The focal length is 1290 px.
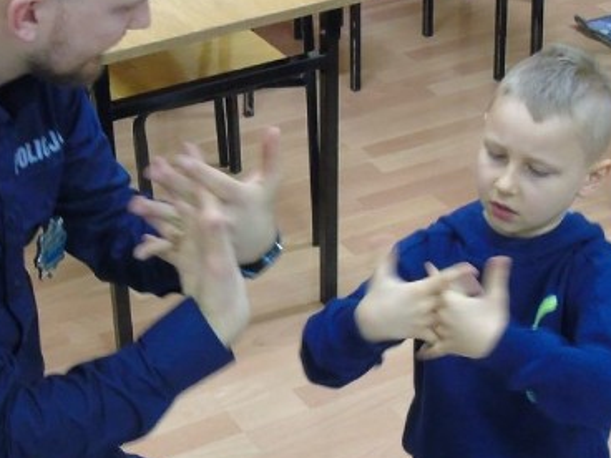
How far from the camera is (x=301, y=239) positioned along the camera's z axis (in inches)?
118

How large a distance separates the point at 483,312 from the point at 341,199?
1.72 meters

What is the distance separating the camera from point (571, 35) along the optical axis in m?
3.95

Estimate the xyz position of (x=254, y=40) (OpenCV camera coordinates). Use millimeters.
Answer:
(-109, -404, 2772)

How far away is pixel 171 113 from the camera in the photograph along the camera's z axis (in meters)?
3.60

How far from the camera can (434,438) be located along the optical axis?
177cm

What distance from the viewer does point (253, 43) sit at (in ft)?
9.03

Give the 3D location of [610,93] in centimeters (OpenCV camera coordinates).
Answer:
(37, -17, 158)

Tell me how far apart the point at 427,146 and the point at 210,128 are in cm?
60

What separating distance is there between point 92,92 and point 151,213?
2.47 ft

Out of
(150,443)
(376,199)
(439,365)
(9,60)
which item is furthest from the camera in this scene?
(376,199)

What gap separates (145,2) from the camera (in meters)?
1.41

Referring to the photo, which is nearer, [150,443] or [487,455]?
[487,455]

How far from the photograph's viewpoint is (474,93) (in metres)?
3.64

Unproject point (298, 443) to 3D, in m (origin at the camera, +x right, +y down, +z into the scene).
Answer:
(-0.01, 0.40, 2.37)

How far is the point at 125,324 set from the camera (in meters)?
2.55

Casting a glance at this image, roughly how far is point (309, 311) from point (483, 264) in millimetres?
1163

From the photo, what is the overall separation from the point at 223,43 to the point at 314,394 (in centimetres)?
78

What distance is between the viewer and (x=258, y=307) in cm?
277

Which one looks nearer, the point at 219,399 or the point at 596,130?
the point at 596,130

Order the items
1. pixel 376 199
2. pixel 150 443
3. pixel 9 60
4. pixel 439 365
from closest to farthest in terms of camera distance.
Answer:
pixel 9 60
pixel 439 365
pixel 150 443
pixel 376 199

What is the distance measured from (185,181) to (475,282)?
1.18 ft

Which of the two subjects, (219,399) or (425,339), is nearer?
(425,339)
